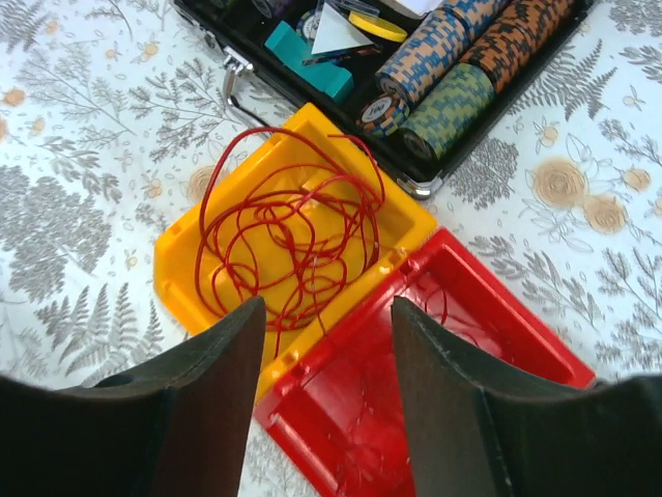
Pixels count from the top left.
what is the distance from camera to pixel (624, 277) minus the distance to pixel (365, 172)
Answer in centimetres.
Answer:
4.2 cm.
what is the distance from camera to pixel (346, 46) minus the distance to pixel (445, 477)
Answer in centimetres.
Answer:
25.6 cm.
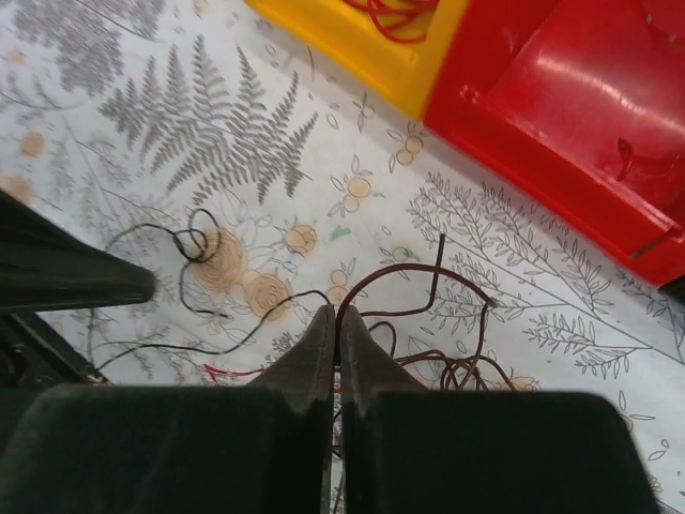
what is the distance from camera to pixel (265, 299) minus the distance to pixel (326, 330)
Answer in centimetres.
Answer:
13.3 cm.
what is the distance from camera to pixel (47, 319) minus the distance to pixel (253, 250)
Answer in centimetres.
Answer:
4.7 cm.
